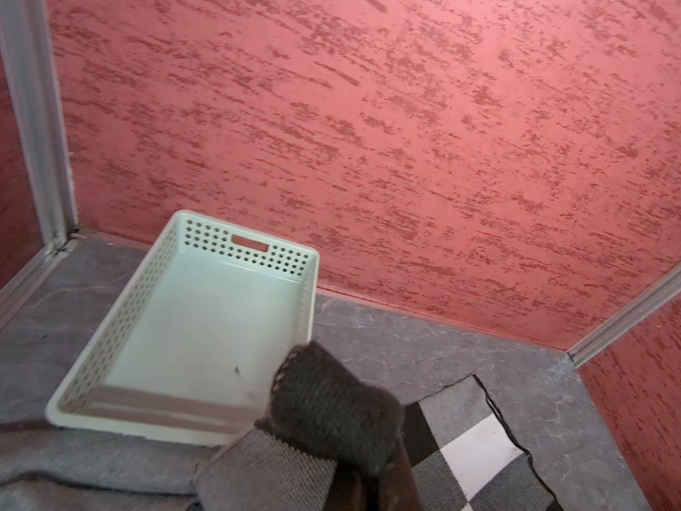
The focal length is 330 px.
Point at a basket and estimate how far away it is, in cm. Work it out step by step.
Pixel: (171, 375)
Edges: (137, 435), (270, 236)
Apparent span = √((270 − 137)² + (435 − 236)²) = 239 px
Real span ≈ 34.1 cm
Depth = focal length × real span / apparent span = 330 × 34.1 / 239 = 47.1 cm
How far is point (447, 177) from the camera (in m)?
0.554
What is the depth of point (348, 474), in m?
0.073
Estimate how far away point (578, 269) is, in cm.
72.4
